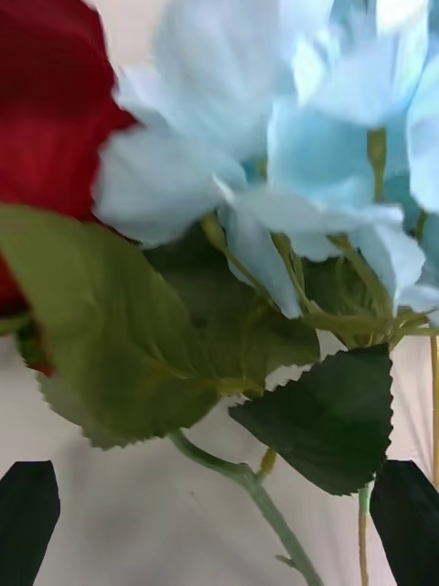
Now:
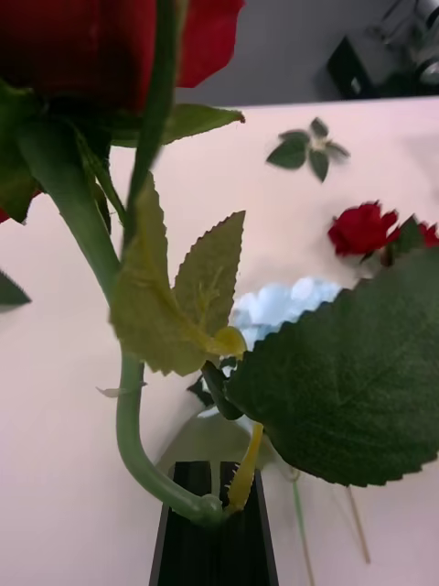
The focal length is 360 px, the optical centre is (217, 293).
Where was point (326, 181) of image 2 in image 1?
out of view
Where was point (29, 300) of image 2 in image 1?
out of view
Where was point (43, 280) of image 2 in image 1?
out of view
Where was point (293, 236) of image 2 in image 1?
out of view
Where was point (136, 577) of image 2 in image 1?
out of view
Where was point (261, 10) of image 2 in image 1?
out of view
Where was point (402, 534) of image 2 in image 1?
out of view
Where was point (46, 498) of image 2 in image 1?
out of view
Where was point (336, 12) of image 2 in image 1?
out of view
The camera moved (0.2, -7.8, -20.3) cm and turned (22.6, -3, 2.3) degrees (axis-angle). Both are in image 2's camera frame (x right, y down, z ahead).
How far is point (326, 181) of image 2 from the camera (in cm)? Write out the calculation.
Match in image 1: out of view, so can't triangulate
Estimated depth: about 54.5 cm
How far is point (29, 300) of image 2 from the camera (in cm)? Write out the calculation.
Match in image 1: out of view, so can't triangulate
Estimated depth: about 32.2 cm
